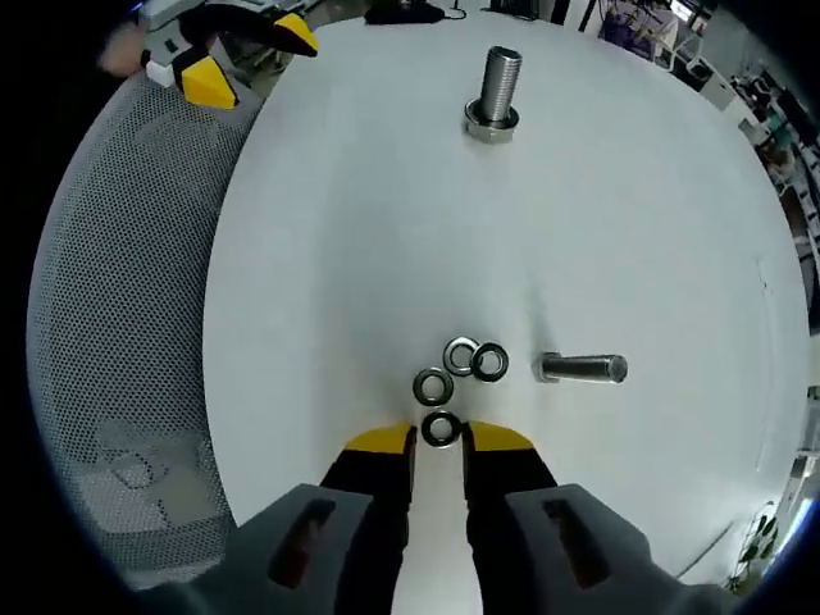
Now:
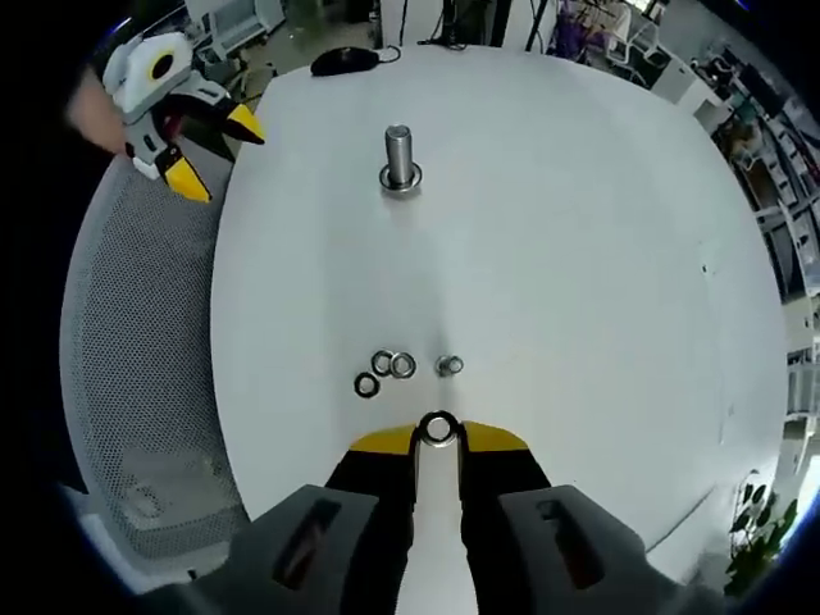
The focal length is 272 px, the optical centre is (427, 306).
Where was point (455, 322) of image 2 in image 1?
[559, 303]
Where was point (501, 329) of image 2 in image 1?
[608, 321]
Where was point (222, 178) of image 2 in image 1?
[250, 108]
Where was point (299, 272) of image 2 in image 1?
[342, 212]
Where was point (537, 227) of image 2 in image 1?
[637, 206]
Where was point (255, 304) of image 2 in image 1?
[272, 251]
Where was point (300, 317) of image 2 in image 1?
[337, 273]
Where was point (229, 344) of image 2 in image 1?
[230, 304]
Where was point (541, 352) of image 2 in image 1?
[643, 355]
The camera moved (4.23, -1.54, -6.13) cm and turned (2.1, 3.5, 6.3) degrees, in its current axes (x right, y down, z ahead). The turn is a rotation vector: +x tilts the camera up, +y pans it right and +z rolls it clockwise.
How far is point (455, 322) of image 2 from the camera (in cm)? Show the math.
Match in image 1: (559, 303)
Lens distortion: too large to triangulate
Depth: about 20.1 cm
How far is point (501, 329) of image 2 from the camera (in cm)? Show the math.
Match in image 1: (608, 321)
Lens distortion: too large to triangulate
Depth: about 20.1 cm
